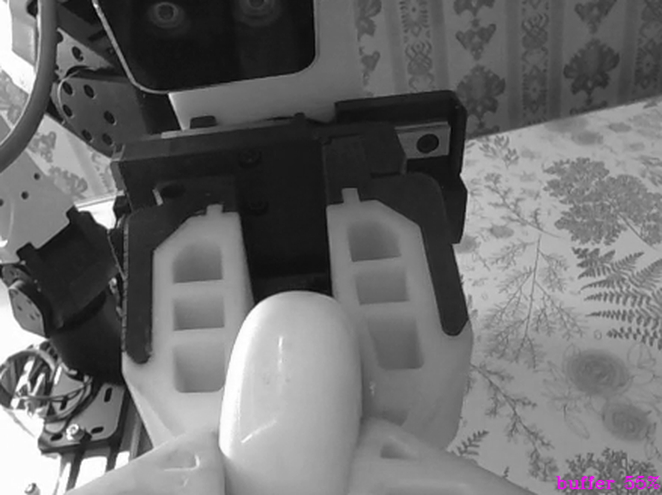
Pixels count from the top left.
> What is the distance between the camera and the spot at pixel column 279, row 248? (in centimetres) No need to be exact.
Maybe 16 cm.
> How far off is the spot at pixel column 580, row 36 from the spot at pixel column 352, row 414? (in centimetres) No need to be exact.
I get 78 cm.
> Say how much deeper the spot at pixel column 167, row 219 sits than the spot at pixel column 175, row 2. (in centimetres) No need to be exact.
Around 2 cm, I think.
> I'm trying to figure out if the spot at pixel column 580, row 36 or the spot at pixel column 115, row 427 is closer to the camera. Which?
I'd say the spot at pixel column 115, row 427.
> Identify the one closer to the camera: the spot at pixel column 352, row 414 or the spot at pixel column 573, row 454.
Closer: the spot at pixel column 352, row 414
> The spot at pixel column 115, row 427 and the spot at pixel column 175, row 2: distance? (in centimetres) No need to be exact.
approx 42 cm
